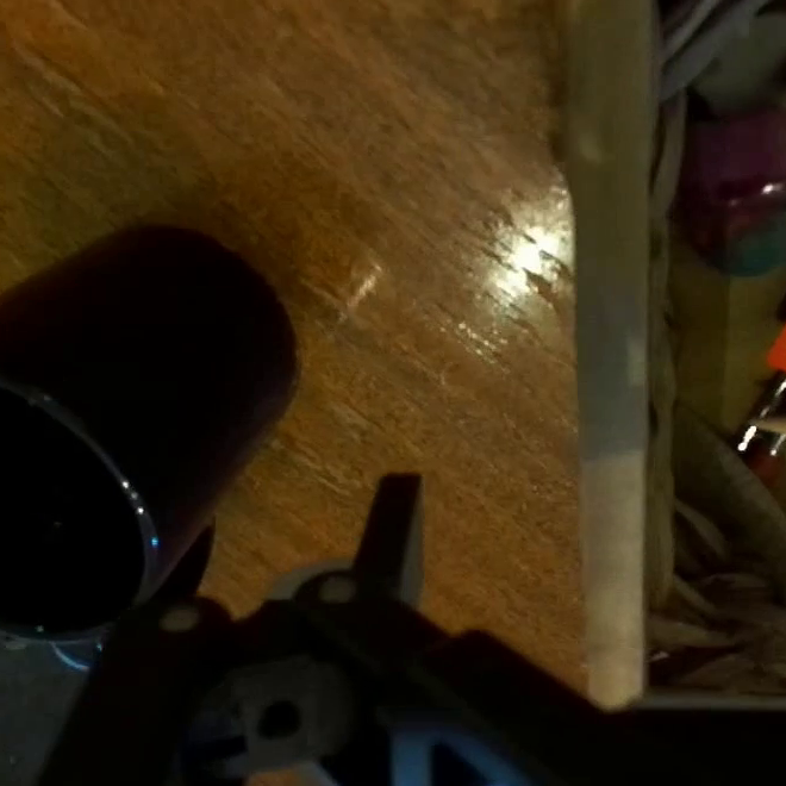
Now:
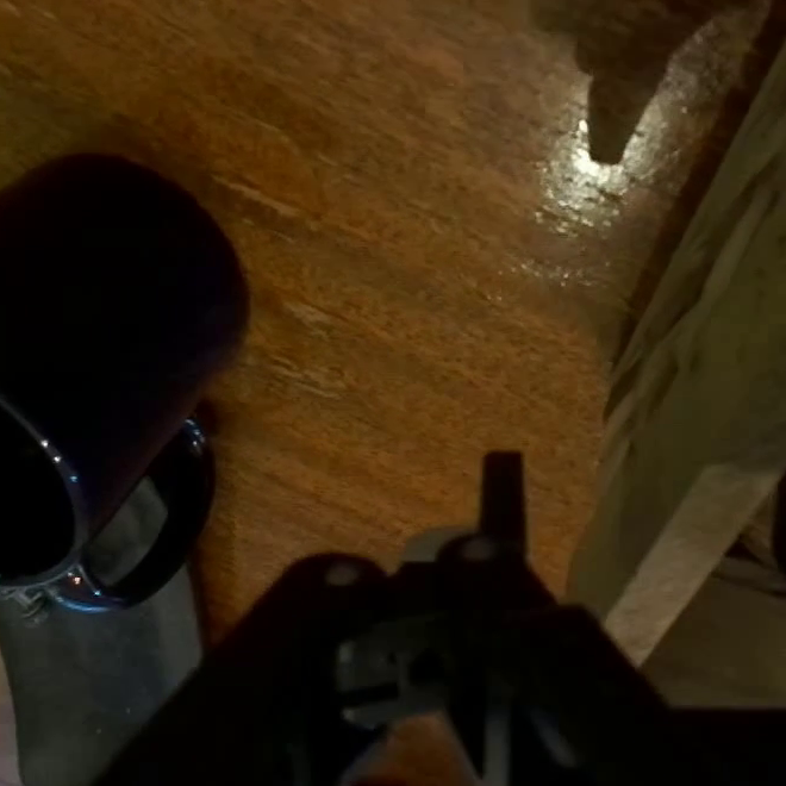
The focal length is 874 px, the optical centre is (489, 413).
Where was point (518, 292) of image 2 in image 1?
[552, 439]
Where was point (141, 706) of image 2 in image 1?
[33, 758]
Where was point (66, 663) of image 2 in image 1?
out of view
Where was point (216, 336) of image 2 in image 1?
[266, 422]
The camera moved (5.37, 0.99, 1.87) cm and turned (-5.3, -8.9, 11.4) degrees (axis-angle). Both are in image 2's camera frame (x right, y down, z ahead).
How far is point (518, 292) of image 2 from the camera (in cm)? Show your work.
Same point in image 1: (552, 439)
Lens distortion: small
With the camera's turn undone = (552, 439) rotated by (5.3, 8.9, -11.4) degrees = (687, 331)
Parallax in x = 687 - 518 = 169 px
Pixels from centre = 687 - 489 = 198 px
Depth = (focal length * move right - pixels from centre * move ahead) / parallax = (874 * 5.37 - 198 * 1.87) / 169 = (4693.38 - 370.26) / 169 = 4323.12 / 169 = 25.6 cm
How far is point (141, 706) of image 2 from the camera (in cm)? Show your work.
Same point in image 1: (33, 758)
Lens distortion: small
With the camera's turn undone = (33, 758) rotated by (5.3, 8.9, -11.4) degrees = (266, 713)
Parallax in x = 266 - 141 = 125 px
Pixels from centre = 266 - 489 = -223 px
Depth = (focal length * move right - pixels from centre * move ahead) / parallax = (874 * 5.37 - (-223) * 1.87) / 125 = (4693.38 - (-417.01)) / 125 = 5110.39 / 125 = 40.9 cm
